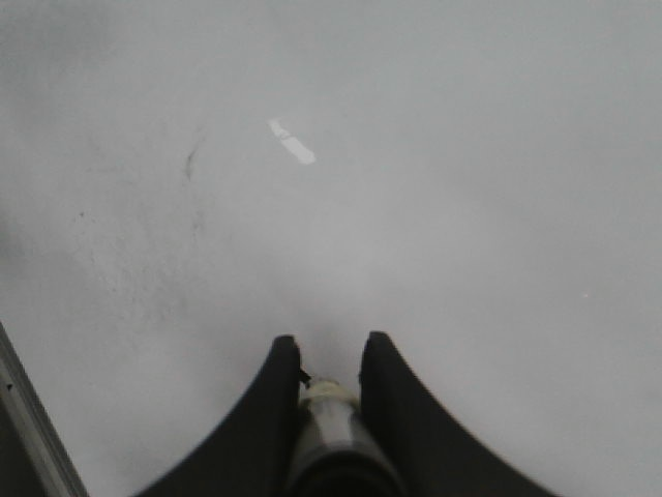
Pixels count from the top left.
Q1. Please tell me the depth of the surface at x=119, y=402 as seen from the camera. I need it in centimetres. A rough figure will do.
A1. 21 cm

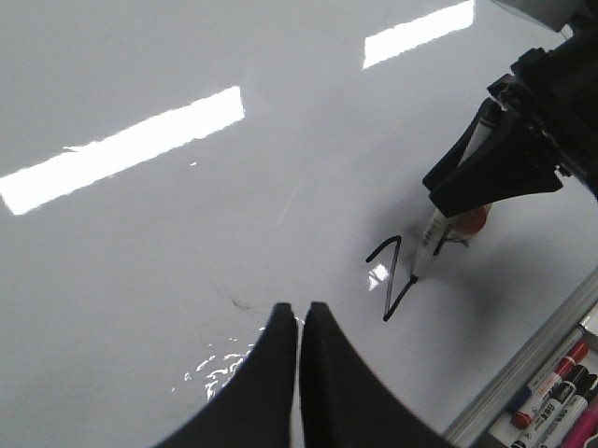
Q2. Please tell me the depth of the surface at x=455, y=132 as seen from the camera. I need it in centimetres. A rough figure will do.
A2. 41 cm

